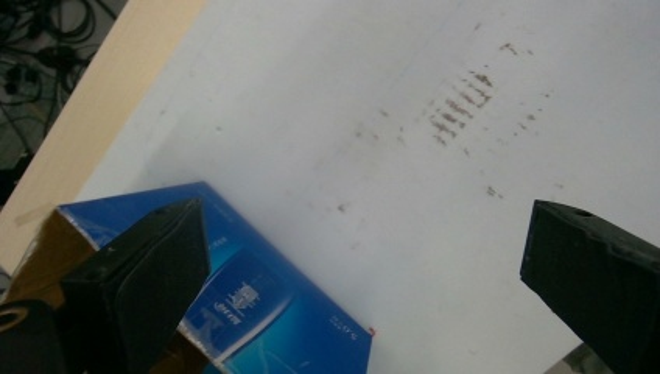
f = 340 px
Is the spot at (x=624, y=248) nearer the camera than the blue box at (x=257, y=310), or is it the reverse? Tell me briefly.
Answer:
That's the spot at (x=624, y=248).
Depth reading at the spot at (x=498, y=276), in mm? Tell me briefly.
Answer:
Approximately 326 mm.
Depth to the spot at (x=172, y=97), please. Answer in mm. Tell me briefly.
Answer:
368 mm, roughly.
Give me the depth of the spot at (x=637, y=70). Answer in mm. Tell me briefly.
Answer:
It's roughly 286 mm from the lens.
Distance of the spot at (x=81, y=72) from the lens, in mm? Tell me briefly.
Answer:
Roughly 1118 mm from the viewpoint.
